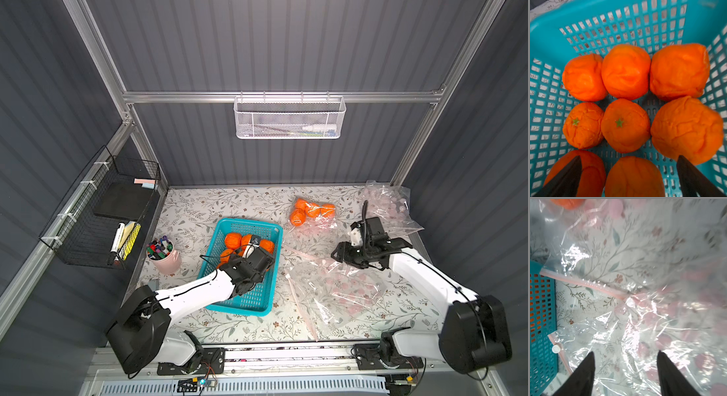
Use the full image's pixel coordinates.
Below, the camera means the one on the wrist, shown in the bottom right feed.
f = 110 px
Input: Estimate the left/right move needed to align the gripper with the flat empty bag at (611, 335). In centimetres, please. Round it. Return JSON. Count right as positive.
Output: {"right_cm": -3}
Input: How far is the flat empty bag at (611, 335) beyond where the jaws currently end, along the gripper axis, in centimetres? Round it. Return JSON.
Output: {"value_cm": 10}
